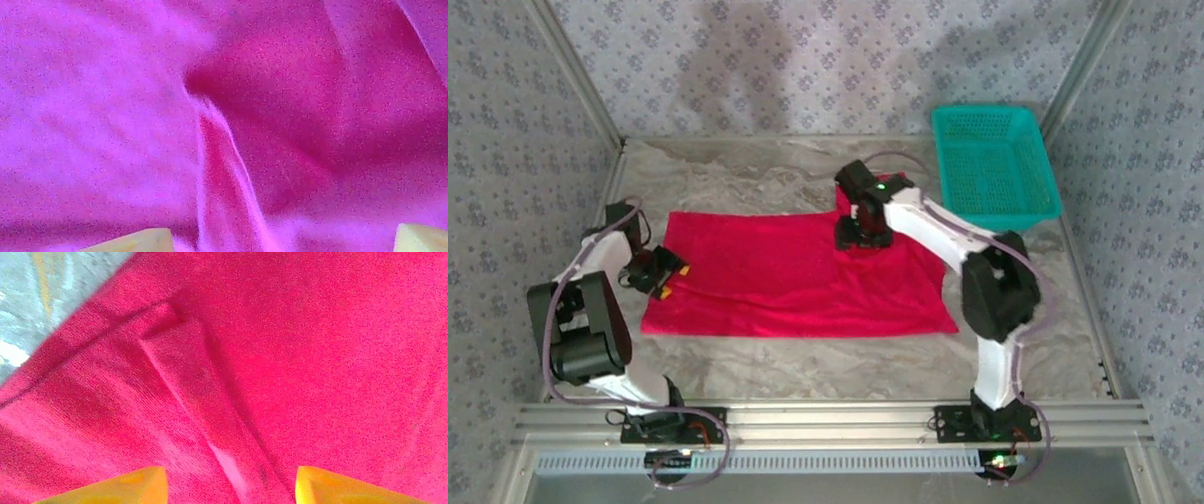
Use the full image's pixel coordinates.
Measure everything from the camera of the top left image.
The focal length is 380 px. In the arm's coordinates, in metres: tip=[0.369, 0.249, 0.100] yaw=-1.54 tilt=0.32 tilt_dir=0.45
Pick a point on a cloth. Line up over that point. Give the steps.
Cloth: pixel (115, 14)
Spot straight below the gripper: (306, 154)
Gap right in the picture ~ -0.086 m
Gap up in the picture ~ 0.064 m
Picture right, in the arm's axes = (cos(yaw), sin(yaw)) = (cos(-1.54), sin(-1.54)) = (0.031, -1.000)
Picture up, in the arm's axes = (-sin(yaw), cos(yaw)) = (1.000, 0.031)
Move = gap right * picture right + gap up * picture up = -0.086 * (0.031, -1.000) + 0.064 * (1.000, 0.031) = (0.061, 0.088) m
Goal = tip + move = (0.369, 0.249) + (0.061, 0.088) = (0.430, 0.337) m
Length of the move = sqrt(0.061**2 + 0.088**2) = 0.107 m
Lined up to begin with (within 0.02 m)? 0.107 >= 0.02, so no
